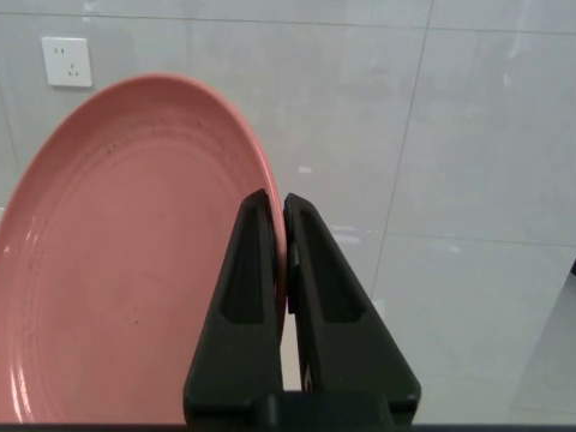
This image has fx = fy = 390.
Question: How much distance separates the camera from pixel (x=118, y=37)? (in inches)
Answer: 23.7

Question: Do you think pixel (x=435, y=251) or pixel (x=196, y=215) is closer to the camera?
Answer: pixel (x=196, y=215)

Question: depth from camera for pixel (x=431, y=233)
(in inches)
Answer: 30.8

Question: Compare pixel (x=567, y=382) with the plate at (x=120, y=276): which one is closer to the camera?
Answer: plate at (x=120, y=276)

